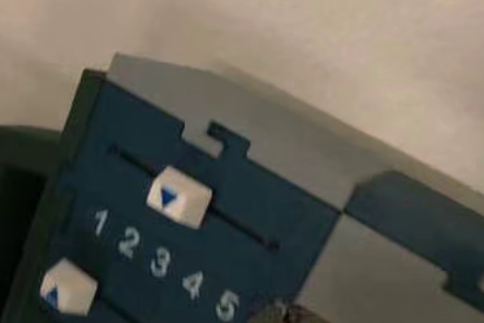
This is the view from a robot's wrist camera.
Compute the depth of the top slider at [180, 196] in camera coordinates.
1. 19 cm
2. 28 cm
=> 1. 19 cm
Find the true width of the top slider at [180, 196].
1. 1 cm
2. 2 cm
=> 2. 2 cm
